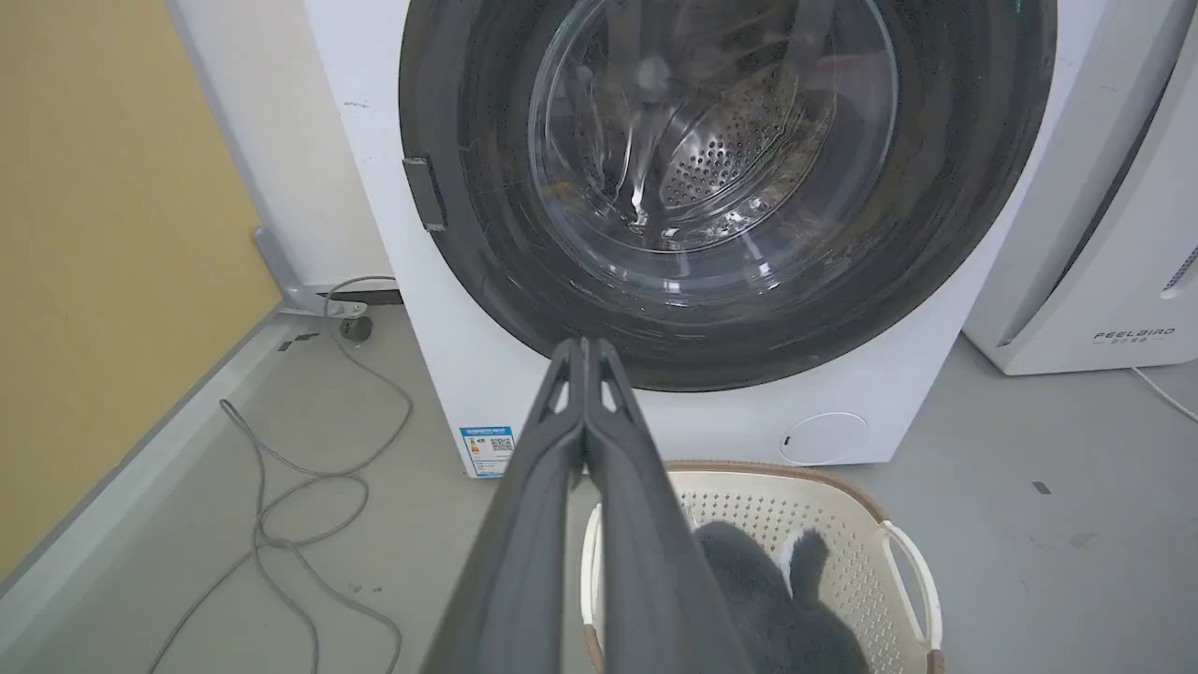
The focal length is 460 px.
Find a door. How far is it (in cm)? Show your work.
Pixel: (488, 254)
Edges: (414, 196), (1008, 196)
Size in pixels = 1008 - 414 = 594 px
Physical size ≈ 48.3 cm
Distance = focal length × physical size / size in pixels = 460 × 48.3 / 594 = 37.4 cm
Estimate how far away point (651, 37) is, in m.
0.36
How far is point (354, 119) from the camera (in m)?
0.37
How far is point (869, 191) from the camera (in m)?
0.40
